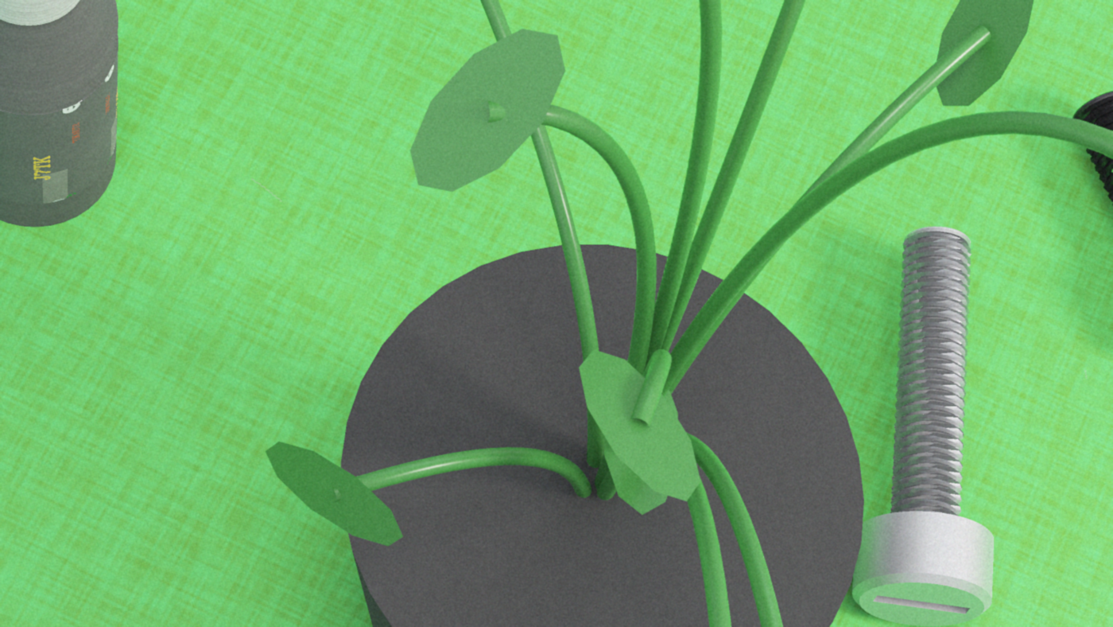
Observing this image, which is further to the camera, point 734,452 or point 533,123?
point 734,452

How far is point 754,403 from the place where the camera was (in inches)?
29.04

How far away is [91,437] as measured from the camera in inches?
32.74

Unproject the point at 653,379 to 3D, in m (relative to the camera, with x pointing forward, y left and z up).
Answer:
(0.586, -0.019, -0.013)

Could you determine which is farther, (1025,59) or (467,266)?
(1025,59)

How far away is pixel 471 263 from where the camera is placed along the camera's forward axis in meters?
0.87

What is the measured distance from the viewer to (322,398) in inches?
33.31

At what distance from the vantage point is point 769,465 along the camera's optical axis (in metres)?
0.73

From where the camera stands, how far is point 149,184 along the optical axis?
866 millimetres

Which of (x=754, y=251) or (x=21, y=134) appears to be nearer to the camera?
(x=754, y=251)

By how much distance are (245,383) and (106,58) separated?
105 mm

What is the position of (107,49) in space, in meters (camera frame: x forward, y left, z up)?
(0.792, 0.118, 0.069)

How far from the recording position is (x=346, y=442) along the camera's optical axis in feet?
2.36

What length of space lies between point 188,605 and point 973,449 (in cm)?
22.9

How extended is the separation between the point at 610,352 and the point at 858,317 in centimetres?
16.1

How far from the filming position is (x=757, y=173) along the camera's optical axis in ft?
2.94

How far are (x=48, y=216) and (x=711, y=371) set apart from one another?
0.22 metres
